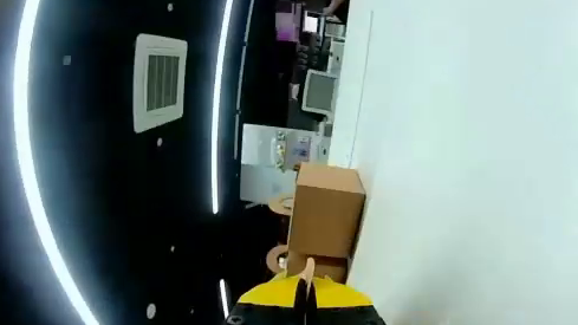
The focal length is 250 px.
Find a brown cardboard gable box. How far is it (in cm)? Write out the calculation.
Position in the image: (328, 206)
Opposite edges: (294, 207), (359, 216)
Span in pixels = √((359 - 294)² + (216 - 207)²) = 66 px
Real span ≈ 7.7 cm
Depth = focal length × real span / span in pixels = 250 × 7.7 / 66 = 29.2 cm
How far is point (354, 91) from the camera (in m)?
0.52
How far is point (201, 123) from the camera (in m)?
3.40
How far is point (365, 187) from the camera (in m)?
0.30
